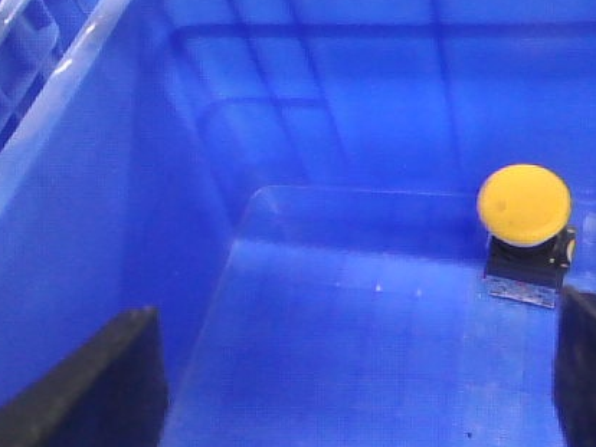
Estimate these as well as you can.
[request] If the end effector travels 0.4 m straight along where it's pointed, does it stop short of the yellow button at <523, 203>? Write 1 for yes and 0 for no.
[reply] 0
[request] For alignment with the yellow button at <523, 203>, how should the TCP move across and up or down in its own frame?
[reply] 0.071 m to the right; 0.048 m down
